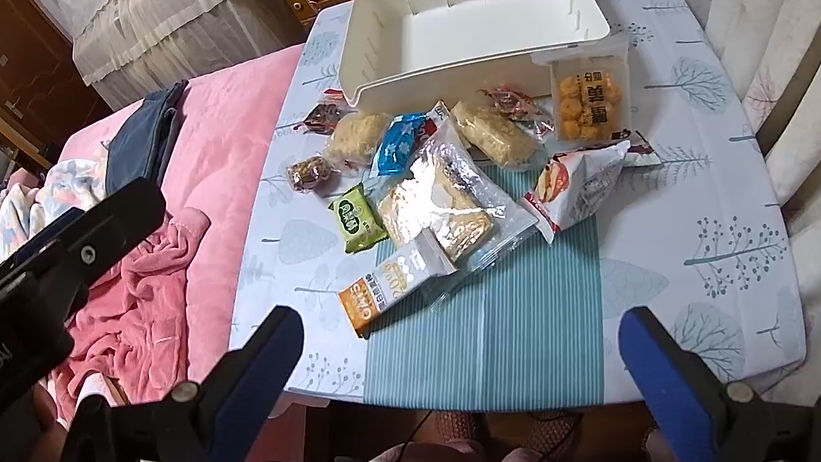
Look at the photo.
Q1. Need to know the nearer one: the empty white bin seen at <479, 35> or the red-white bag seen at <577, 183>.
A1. red-white bag

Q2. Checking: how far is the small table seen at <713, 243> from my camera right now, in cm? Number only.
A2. 33.6

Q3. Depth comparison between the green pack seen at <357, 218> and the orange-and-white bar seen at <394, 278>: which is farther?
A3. green pack

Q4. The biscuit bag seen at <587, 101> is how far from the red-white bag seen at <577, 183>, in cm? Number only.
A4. 10.2

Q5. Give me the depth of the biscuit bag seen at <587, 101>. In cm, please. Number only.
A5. 37.4

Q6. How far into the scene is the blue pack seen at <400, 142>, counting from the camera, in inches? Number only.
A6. 16.1

